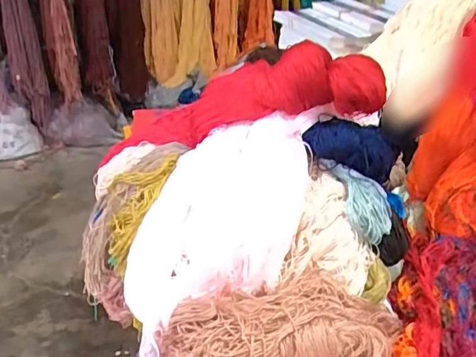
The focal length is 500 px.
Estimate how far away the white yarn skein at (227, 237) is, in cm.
56.2
